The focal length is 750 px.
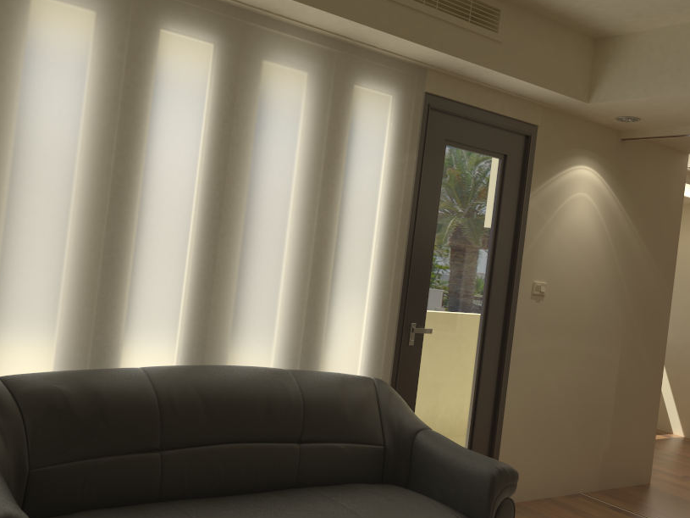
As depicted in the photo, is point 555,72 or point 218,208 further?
point 555,72

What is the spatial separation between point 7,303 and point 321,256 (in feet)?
5.10

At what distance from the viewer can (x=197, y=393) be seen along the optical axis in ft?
10.3

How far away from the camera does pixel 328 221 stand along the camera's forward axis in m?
3.92

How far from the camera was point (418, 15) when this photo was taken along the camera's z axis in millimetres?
3823

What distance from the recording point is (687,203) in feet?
27.2

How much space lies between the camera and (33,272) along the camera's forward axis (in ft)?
10.0

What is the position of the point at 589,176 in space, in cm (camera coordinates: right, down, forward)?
(169, -57, 525)

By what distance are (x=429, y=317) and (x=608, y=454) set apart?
2116mm

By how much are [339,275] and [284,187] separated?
58 centimetres

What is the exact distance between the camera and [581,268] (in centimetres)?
527

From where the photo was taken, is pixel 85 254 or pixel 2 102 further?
pixel 85 254

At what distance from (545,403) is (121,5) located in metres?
3.67

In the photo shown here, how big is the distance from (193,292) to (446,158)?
182 cm

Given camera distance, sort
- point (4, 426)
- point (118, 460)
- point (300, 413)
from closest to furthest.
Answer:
1. point (4, 426)
2. point (118, 460)
3. point (300, 413)

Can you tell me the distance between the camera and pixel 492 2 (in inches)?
162

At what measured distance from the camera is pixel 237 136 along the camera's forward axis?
3.57 meters

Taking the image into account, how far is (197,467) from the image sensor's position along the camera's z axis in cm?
307

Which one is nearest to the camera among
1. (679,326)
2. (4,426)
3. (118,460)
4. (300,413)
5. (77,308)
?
(4,426)

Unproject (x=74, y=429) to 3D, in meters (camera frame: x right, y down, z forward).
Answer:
(-1.02, 0.64, 2.79)

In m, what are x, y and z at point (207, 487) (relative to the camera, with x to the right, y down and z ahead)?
(-0.57, 0.95, 3.10)

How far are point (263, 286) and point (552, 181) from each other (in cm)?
229

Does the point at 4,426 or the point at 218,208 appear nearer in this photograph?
the point at 4,426
